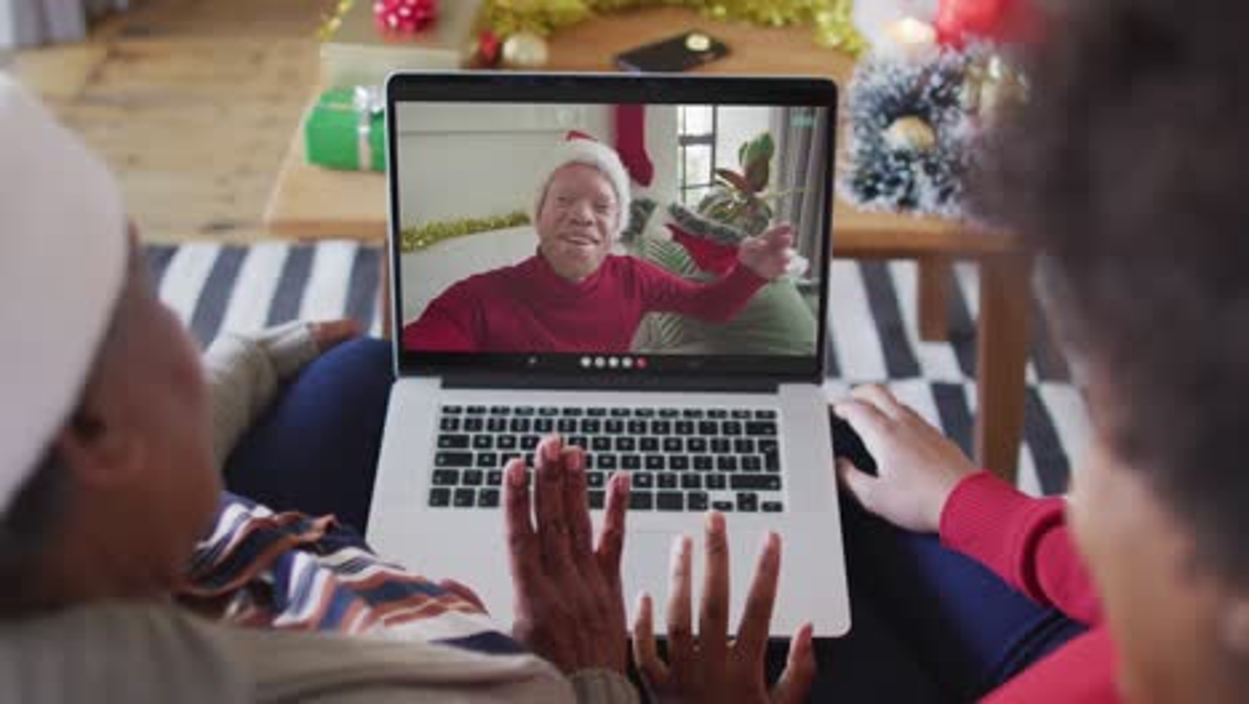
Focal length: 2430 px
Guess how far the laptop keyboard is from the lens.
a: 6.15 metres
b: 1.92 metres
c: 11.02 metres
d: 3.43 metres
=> b
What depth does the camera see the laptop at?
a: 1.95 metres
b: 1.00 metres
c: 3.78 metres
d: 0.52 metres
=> a
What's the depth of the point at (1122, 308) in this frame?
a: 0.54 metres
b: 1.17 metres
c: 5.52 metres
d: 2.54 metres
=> b
